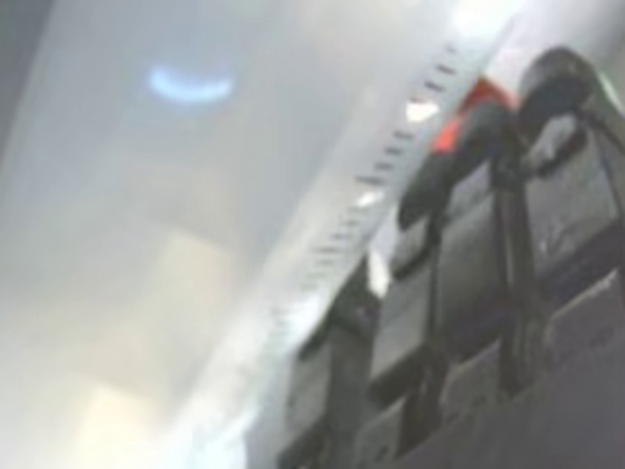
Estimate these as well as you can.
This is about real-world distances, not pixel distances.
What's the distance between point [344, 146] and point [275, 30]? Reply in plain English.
Around 0.020 m, point to point.
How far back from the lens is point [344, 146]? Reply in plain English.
Approximately 0.118 m.
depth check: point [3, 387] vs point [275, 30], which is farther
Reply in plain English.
Point [3, 387] lies farther out.
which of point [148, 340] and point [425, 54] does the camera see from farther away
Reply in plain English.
Point [148, 340] is farther.
